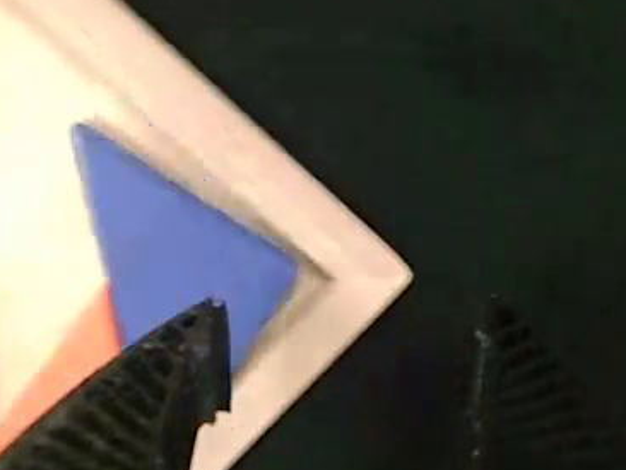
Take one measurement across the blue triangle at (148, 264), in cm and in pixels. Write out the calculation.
Real span ≈ 2.8 cm
Edges: (114, 319), (193, 195)
Apparent span = √((193 − 114)² + (319 − 195)²) = 147 px
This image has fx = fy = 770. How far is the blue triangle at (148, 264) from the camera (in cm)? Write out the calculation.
Distance = focal length × real span ÷ apparent span = 770 × 2.8 ÷ 147 = 14.7 cm
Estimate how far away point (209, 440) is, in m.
0.154
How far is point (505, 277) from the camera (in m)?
0.155
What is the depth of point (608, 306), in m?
0.158
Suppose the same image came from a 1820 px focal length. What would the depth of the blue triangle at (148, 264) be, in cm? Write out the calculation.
Distance = focal length × real span ÷ apparent span = 1820 × 2.8 ÷ 147 = 34.7 cm
